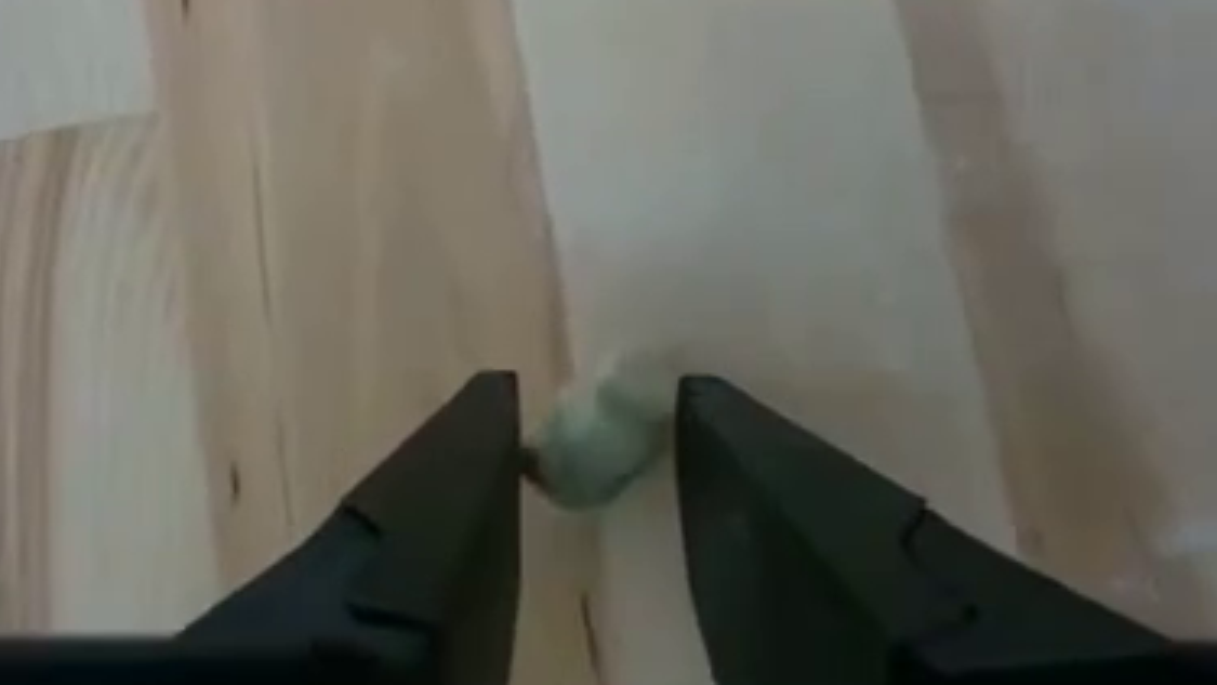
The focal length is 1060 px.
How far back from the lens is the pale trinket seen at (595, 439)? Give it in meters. About 0.115 m
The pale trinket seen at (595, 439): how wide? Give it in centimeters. About 1.3 cm
